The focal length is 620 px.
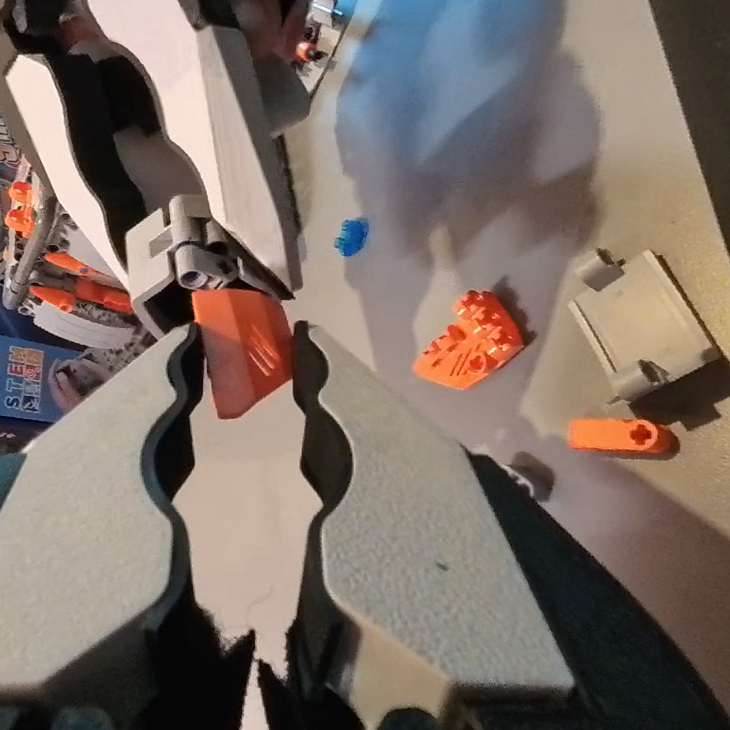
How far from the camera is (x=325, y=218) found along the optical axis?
296 mm

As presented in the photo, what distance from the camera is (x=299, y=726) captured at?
9.39 inches

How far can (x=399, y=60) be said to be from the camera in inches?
10.78

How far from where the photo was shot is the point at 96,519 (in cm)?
7.5

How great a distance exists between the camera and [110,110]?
0.19m

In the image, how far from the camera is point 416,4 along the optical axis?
27.3 cm

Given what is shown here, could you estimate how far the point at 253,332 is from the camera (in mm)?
143

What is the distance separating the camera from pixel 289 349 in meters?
0.15

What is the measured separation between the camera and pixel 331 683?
73 mm
